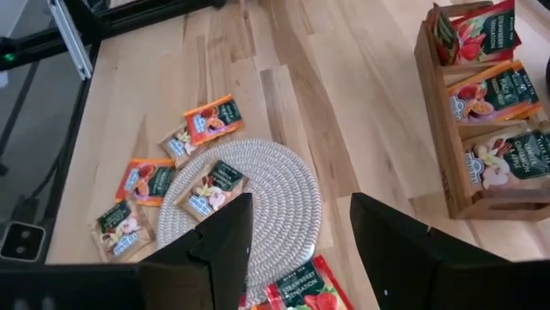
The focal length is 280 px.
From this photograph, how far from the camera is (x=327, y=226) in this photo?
29.9 centimetres

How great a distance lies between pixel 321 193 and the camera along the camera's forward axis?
1.044 ft

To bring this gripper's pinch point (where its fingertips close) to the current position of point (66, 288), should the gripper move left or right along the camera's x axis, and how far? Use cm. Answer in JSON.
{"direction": "left", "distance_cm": 3.7}

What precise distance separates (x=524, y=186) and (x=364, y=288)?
165 mm

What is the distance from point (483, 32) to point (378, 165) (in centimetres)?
19.1

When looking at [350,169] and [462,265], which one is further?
[350,169]

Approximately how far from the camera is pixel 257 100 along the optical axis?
0.406 metres

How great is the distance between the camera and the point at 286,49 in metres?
0.446

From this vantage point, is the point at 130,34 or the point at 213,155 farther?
the point at 130,34

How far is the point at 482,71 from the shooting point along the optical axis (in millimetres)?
299

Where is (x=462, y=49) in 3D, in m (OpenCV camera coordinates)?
(0.216, -0.125, 0.327)

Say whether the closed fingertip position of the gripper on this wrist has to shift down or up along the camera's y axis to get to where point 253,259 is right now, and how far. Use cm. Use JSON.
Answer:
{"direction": "down", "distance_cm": 9.2}

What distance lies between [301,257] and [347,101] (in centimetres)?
20.9

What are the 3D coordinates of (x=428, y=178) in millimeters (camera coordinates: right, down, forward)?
(161, 26, 301)

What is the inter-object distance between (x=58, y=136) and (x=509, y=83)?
2.082 feet

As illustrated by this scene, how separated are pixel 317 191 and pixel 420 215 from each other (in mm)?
109

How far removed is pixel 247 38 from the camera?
0.479m

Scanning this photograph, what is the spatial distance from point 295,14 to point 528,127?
1.244 feet

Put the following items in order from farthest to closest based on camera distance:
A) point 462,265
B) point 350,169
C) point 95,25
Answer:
point 95,25
point 350,169
point 462,265

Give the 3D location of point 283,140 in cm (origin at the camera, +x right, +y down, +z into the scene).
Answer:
(0.3, -1.8, 36.3)

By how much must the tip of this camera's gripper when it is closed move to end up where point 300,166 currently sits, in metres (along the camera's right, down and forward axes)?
(0.013, -0.004, 0.227)

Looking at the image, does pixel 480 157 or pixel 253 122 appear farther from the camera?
pixel 253 122

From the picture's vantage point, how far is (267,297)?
27.2 cm

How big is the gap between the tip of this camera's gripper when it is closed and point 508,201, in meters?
0.210

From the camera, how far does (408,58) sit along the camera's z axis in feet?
1.267

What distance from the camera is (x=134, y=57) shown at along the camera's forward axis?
52.0cm

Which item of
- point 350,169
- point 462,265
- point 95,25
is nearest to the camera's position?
point 462,265
